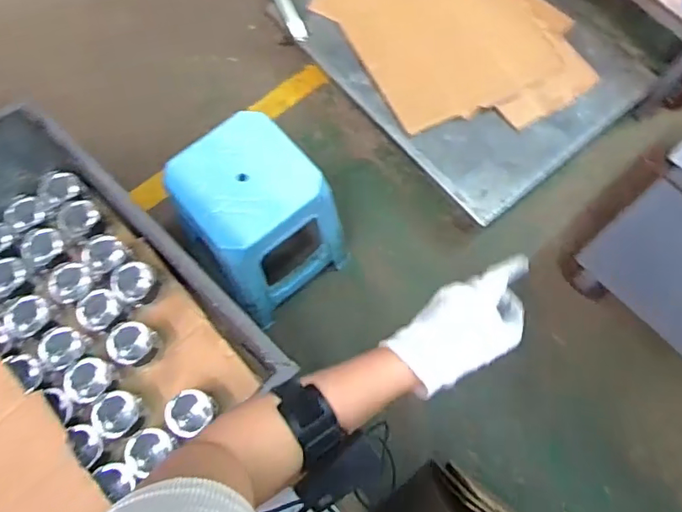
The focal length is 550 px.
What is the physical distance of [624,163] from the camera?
176.5 cm

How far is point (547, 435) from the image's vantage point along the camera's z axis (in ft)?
5.078

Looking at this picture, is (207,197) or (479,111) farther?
(479,111)

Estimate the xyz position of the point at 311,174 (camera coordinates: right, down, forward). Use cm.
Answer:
(-6.6, -18.1, 121.7)

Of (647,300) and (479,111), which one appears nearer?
(647,300)

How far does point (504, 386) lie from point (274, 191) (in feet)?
2.766

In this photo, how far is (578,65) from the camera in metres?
1.621

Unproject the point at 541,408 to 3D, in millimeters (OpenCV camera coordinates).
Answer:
(569, 433, 1551)

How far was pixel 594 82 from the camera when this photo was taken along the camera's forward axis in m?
1.619

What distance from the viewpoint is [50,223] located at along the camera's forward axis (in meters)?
1.146

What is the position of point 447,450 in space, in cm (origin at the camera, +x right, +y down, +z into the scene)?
(28.3, 51.8, 145.5)

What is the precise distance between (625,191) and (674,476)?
85.5 cm

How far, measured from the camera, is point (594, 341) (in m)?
1.604

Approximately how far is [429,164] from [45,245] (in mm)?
952

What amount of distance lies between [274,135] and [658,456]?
1409 mm

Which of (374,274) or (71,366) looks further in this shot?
(374,274)

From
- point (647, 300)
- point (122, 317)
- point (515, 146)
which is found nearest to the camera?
point (122, 317)

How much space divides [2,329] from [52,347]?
95mm

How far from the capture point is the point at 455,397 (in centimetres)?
146.6

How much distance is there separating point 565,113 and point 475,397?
0.879 meters

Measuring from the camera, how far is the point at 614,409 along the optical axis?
159.1 centimetres

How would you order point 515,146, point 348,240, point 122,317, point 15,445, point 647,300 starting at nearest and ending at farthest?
point 15,445 < point 122,317 < point 647,300 < point 515,146 < point 348,240

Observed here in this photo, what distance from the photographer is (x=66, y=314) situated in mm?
1084
